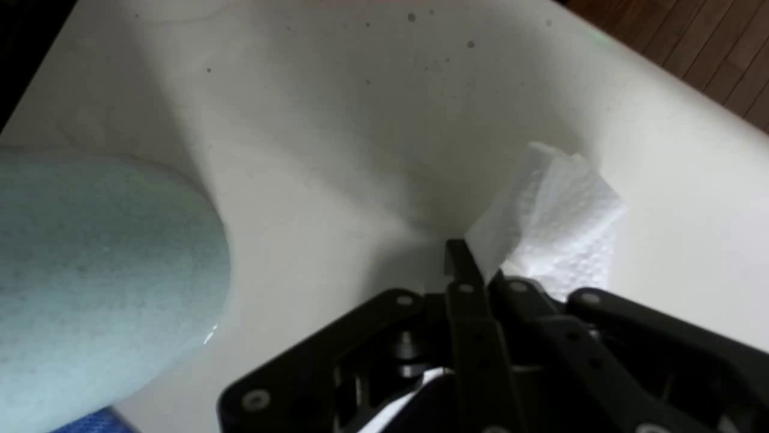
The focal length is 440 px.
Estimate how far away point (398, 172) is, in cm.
17.1
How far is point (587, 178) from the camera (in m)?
0.153
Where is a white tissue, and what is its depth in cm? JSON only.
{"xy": [541, 236], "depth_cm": 15.0}
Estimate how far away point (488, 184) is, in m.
0.170
